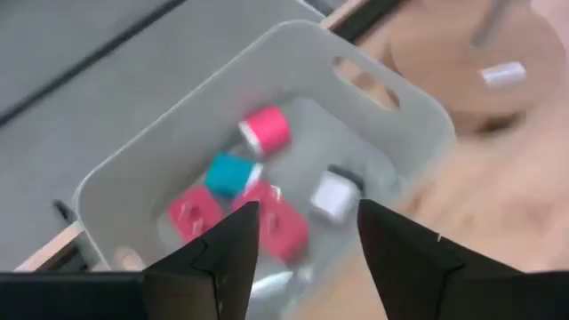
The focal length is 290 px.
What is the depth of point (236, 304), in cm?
7.3
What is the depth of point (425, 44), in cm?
26.4
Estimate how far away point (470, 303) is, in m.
0.051
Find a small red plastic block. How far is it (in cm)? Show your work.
Pixel: (194, 210)
Edge pixels: (175, 225), (213, 199)
Size in the image = √((213 - 175)² + (225 - 199)²) = 46 px
Physical size ≈ 3.0 cm
Distance = focal length × physical size / size in the image = 290 × 3.0 / 46 = 18.9 cm
